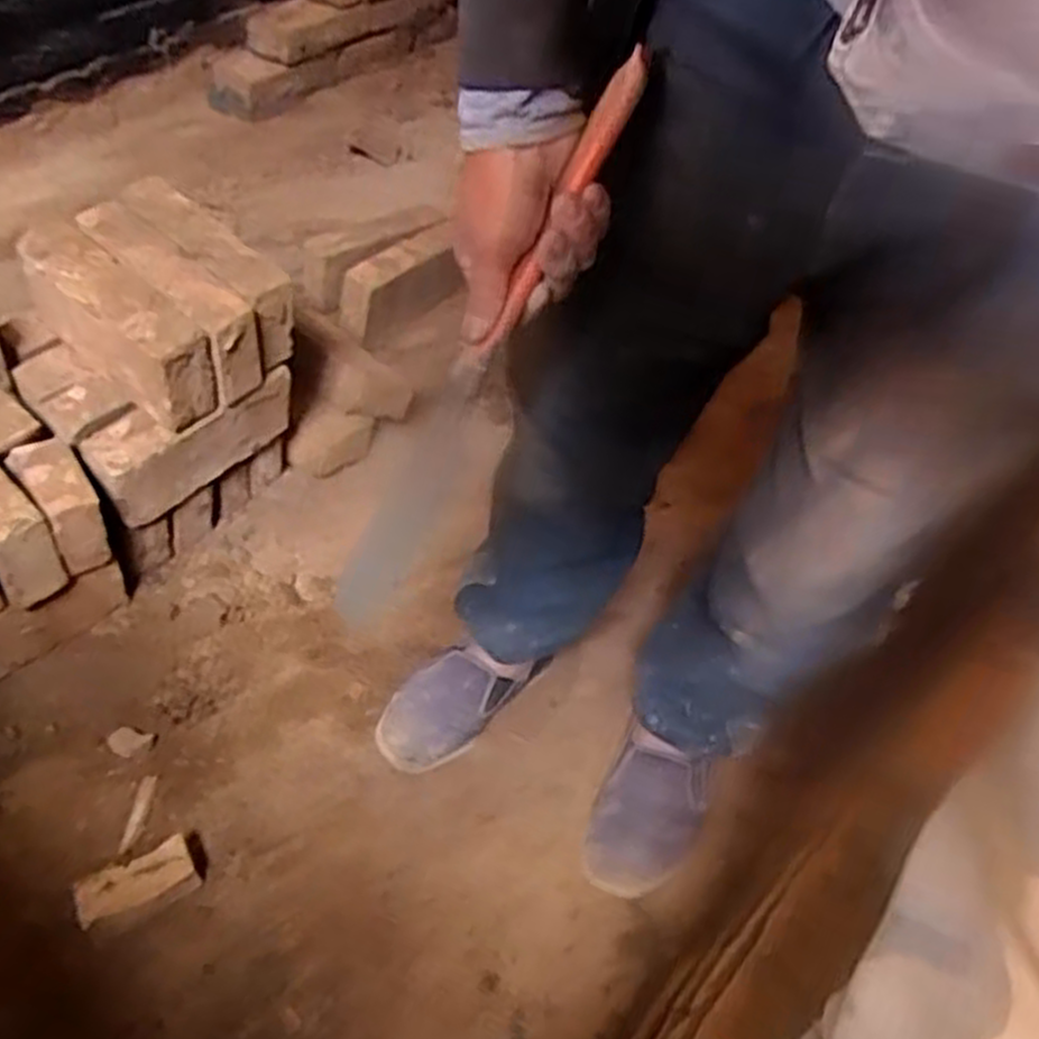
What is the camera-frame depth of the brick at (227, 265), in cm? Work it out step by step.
Opposite edges: (145, 177), (292, 354)
Physical span across the view ≈ 24.8 cm
Span in pixels = √((292 − 145)² + (354 − 177)²) = 230 px
Focal length ≈ 900 px
Distance = focal length × physical span / span in pixels = 900 × 24.8 / 230 = 97.0 cm
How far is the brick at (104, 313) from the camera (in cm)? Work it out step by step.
Opposite edges: (18, 241), (217, 406)
Physical span across the view ≈ 26.7 cm
Span in pixels = √((217 − 18)² + (406 − 241)²) = 259 px
Distance = focal length × physical span / span in pixels = 900 × 26.7 / 259 = 92.8 cm
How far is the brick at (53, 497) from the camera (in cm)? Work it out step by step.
Opposite edges: (29, 442), (102, 567)
Physical span across the view ≈ 14.9 cm
Span in pixels = √((102 − 29)² + (567 − 442)²) = 145 px
Distance = focal length × physical span / span in pixels = 900 × 14.9 / 145 = 92.5 cm
